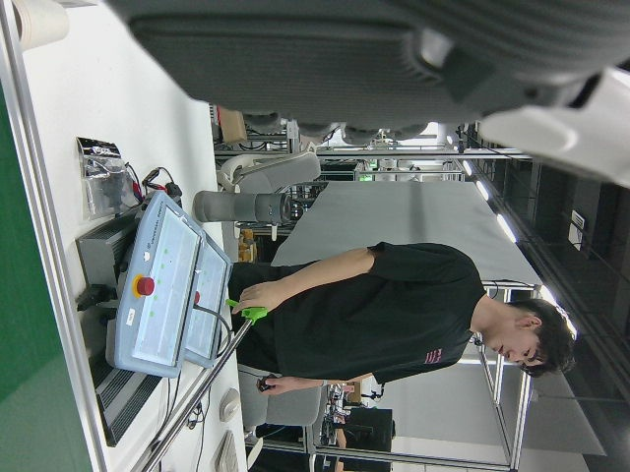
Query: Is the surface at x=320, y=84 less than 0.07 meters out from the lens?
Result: No
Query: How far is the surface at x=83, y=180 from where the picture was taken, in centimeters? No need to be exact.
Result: Approx. 73 centimeters
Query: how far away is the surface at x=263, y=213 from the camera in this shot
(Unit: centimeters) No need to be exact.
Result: Approx. 117 centimeters
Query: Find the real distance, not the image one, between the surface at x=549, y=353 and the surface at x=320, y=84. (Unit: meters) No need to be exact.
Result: Approx. 1.39 meters
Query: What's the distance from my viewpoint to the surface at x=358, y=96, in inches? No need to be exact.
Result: Approx. 4 inches
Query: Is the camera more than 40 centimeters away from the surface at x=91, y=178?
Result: Yes
